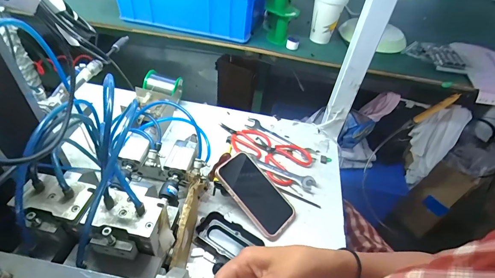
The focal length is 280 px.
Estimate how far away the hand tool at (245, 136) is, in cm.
63.2
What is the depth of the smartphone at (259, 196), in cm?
49.7
